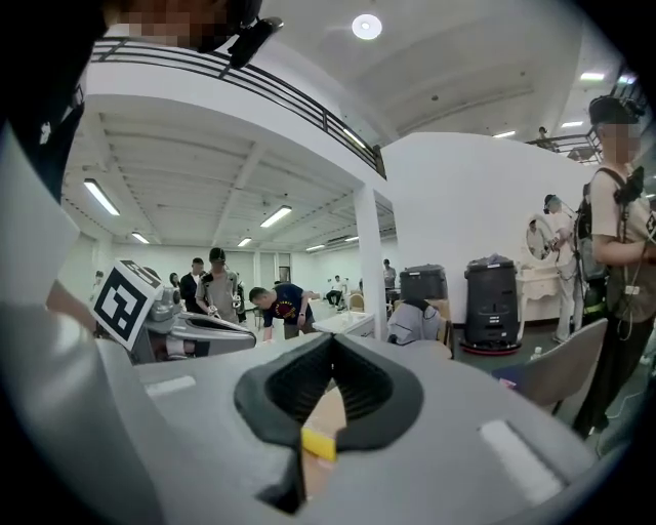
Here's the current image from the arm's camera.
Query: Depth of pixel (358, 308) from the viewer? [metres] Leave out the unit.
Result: 5.30
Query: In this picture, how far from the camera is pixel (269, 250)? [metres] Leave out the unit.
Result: 5.82
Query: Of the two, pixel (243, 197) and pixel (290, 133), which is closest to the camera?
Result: pixel (290, 133)
